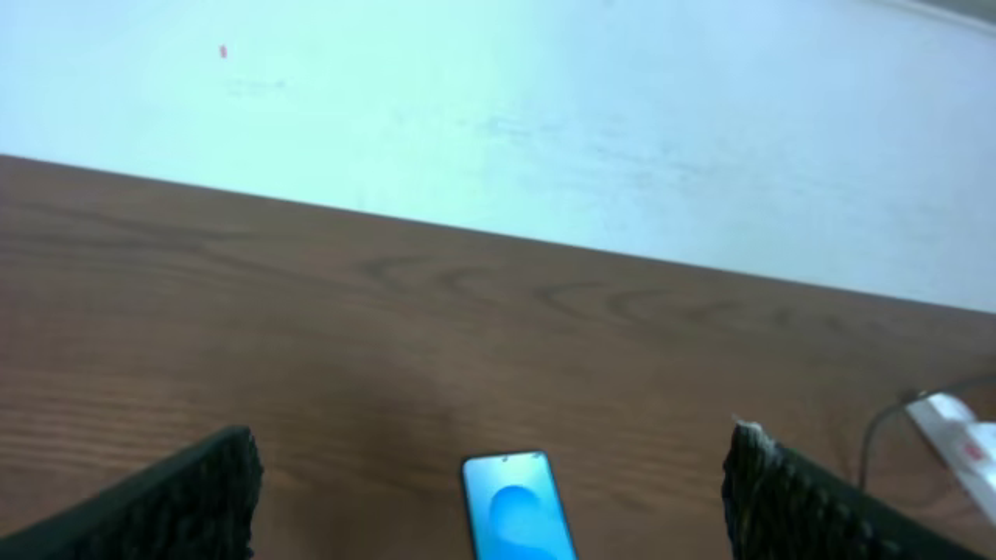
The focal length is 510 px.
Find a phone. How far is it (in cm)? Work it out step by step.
Position in the image: (520, 531)
Opposite edges: (468, 517), (561, 502)
Size in pixels = sqrt((561 - 468)^2 + (517 - 502)^2) = 94 px
Physical size ≈ 7.6 cm
Distance from the camera = focal length * physical size / size in pixels = 510 * 7.6 / 94 = 41.2 cm
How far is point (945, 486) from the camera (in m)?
0.523
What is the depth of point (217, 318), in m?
0.472
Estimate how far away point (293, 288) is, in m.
0.519
